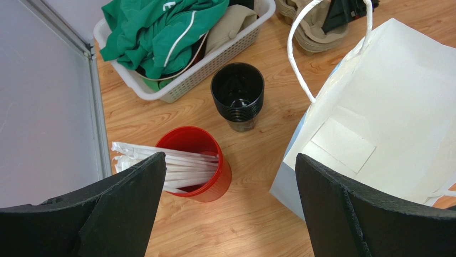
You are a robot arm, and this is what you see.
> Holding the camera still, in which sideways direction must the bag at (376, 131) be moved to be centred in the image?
left
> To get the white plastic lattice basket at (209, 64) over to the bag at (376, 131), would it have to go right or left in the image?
right
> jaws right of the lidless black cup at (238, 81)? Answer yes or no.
No
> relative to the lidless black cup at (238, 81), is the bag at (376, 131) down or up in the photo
down
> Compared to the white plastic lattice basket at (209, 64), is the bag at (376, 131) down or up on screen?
down
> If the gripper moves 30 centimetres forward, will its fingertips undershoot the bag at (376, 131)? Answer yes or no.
No
